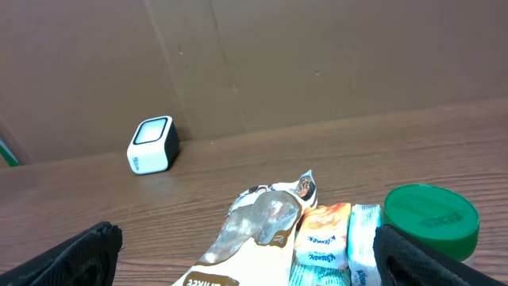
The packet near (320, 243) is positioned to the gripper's right.
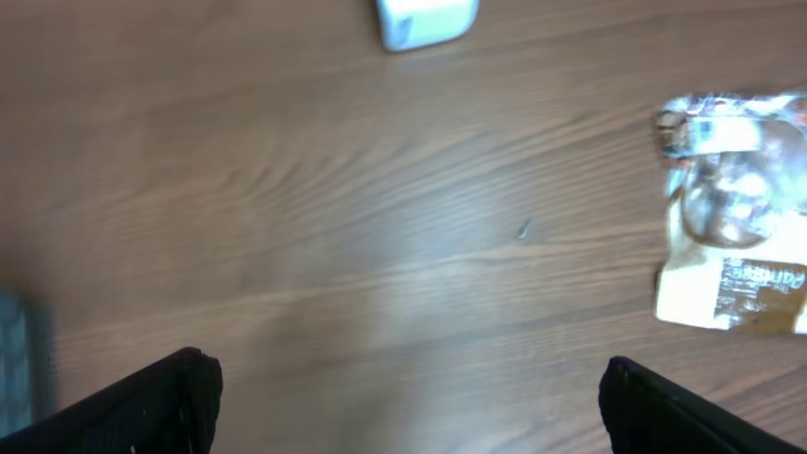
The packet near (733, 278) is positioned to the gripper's right.
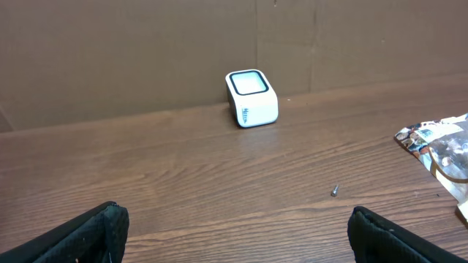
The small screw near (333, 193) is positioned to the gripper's right.
